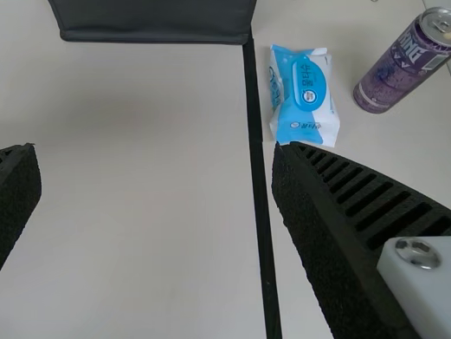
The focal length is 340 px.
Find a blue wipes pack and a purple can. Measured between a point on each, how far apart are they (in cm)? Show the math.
Blue wipes pack: pixel (306, 96), depth: about 44.0 cm
Purple can: pixel (405, 67), depth: about 39.8 cm
Difference in the image plane: about 10.8 cm
Depth difference = 44.0 - 39.8 = 4.2 cm
Total distance = sqrt(difference in the image plane^2 + depth difference^2) = sqrt(10.8^2 + 4.2^2) = 11.6 cm
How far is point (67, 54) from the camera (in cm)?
52.7
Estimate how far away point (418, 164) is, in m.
0.464
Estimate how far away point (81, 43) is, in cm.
53.6
